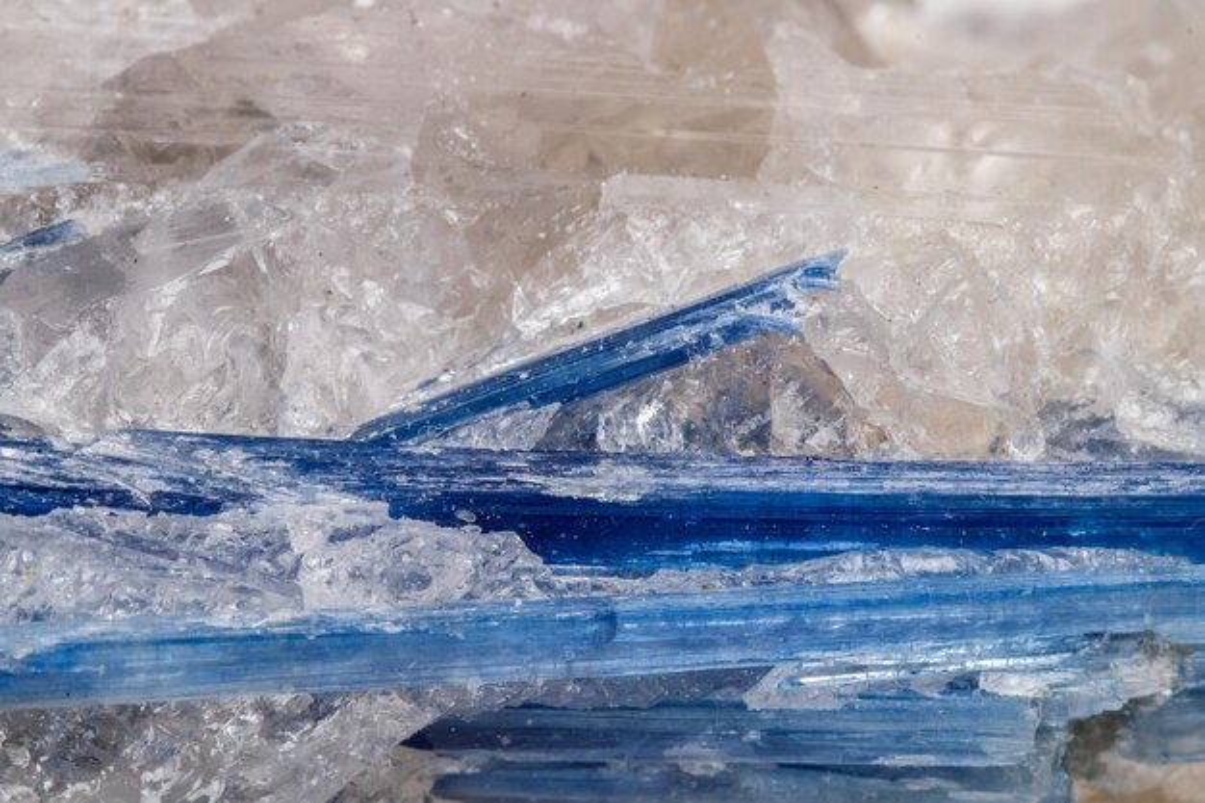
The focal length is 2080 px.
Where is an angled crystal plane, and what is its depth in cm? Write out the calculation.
Position in the image: (618, 353)
Edges: (353, 438), (834, 280)
Span in the image = √((834 - 353)² + (438 - 280)²) = 506 px
True span ≈ 1.9 cm
Distance = focal length × true span / span in the image = 2080 × 1.9 / 506 = 7.8 cm
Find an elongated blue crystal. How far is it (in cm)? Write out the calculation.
Position in the image: (753, 736)
Edges: (412, 742), (1036, 730)
Span in the image = √((1036 - 412)² + (742 - 730)²) = 624 px
True span ≈ 2.4 cm
Distance = focal length × true span / span in the image = 2080 × 2.4 / 624 = 8.0 cm
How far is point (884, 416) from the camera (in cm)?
8.1
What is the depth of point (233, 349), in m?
0.081
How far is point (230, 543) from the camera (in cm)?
7.5
